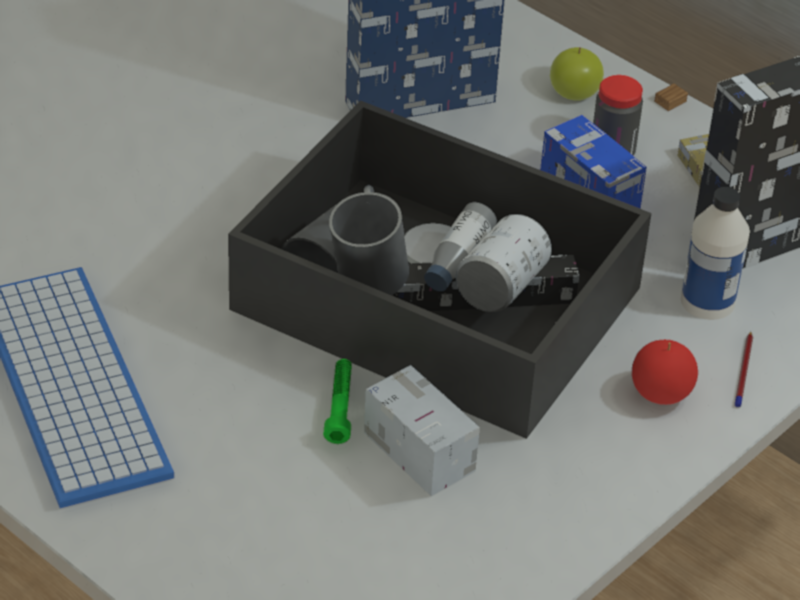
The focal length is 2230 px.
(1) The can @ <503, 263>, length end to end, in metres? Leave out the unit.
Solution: 0.12
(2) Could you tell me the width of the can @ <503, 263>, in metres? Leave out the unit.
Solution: 0.07
